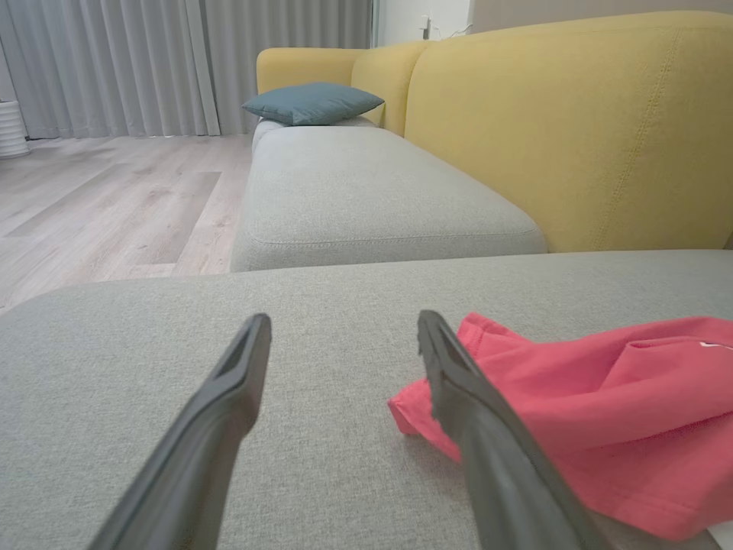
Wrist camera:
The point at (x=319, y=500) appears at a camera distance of 0.190 m.
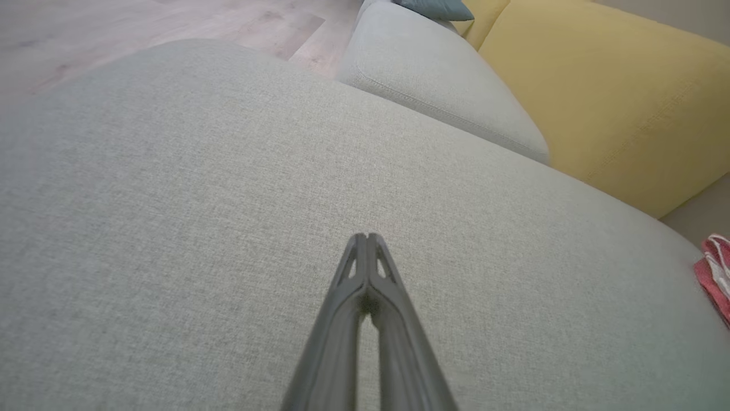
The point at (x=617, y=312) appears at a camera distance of 0.257 m.
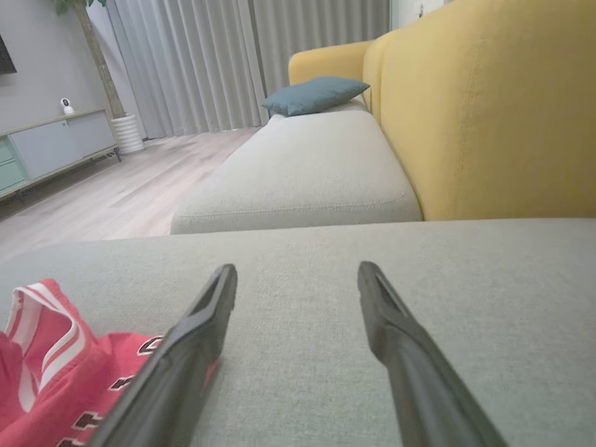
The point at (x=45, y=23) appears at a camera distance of 2.626 m.
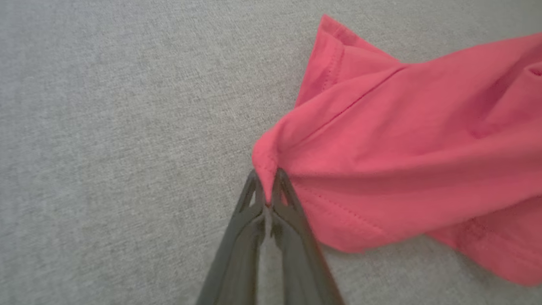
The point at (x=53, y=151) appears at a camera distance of 0.109 m.
